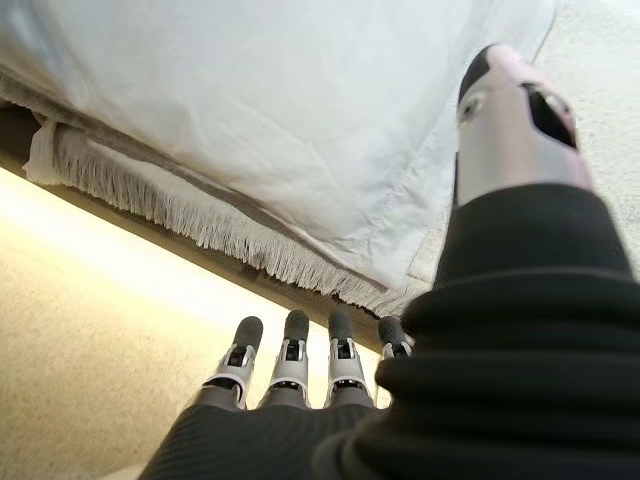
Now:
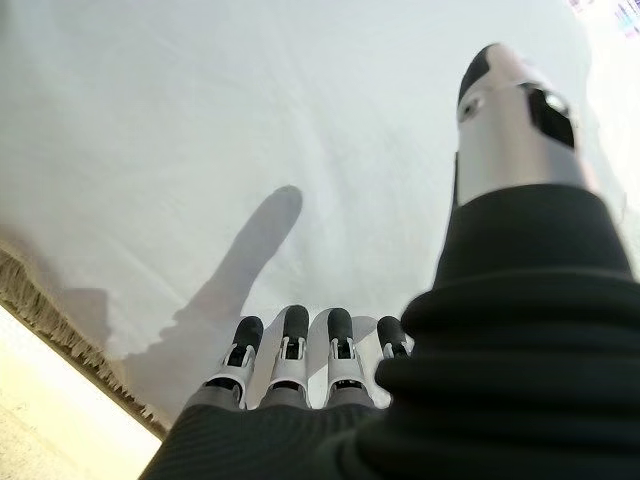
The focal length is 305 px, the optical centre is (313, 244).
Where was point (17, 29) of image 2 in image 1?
out of view
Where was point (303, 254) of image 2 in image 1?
[242, 60]
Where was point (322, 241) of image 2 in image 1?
[253, 44]
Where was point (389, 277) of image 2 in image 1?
[314, 58]
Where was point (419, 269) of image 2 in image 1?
[337, 43]
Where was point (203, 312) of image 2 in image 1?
[188, 128]
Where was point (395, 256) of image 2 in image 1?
[314, 38]
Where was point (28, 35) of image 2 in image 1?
out of view
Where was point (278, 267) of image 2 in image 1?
[227, 77]
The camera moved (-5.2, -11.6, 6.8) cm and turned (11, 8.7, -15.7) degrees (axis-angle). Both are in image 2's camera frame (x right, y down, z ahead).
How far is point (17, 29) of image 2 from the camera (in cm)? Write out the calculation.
Match in image 1: out of view, so can't triangulate
Estimated depth ≈ 11.9 cm
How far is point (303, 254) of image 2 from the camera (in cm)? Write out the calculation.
Match in image 1: (242, 60)
Lens distortion: small
With the camera's turn undone = (242, 60) rotated by (-11, -8.7, 15.7) degrees = (244, 110)
Disparity in y = 110 − 254 = -144 px
Pixels from centre = 110 − 244 = -134 px
Depth = (focal length × move down − pixels from centre × move ahead) ÷ disparity = (305 × (-11.6) − (-134) × 6.8) ÷ (-144) = (-3538 − (-911.2)) ÷ (-144) = -2626.8 ÷ (-144) = 18.2 cm
